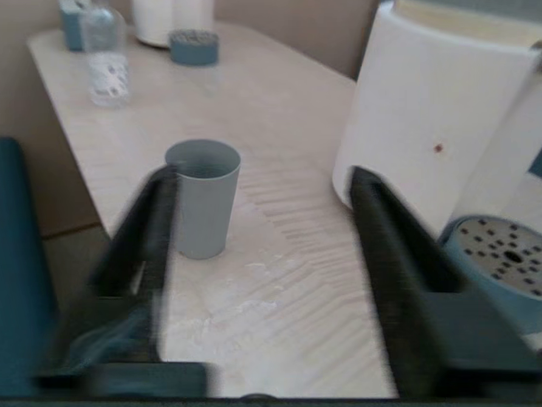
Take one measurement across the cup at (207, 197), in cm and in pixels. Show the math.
Physical size: about 12.5 cm
Opposite edges: (200, 139), (214, 256)
Size in the image = sqrt((214 - 200)^2 + (256 - 139)^2) = 118 px
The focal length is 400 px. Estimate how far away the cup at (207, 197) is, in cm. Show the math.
Distance from the camera = focal length * physical size / size in the image = 400 * 12.5 / 118 = 42.4 cm
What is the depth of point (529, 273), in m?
0.379
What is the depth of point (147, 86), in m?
0.802
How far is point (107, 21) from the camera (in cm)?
64.3
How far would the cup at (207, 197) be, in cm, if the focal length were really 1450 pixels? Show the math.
Distance from the camera = focal length * physical size / size in the image = 1450 * 12.5 / 118 = 153.6 cm
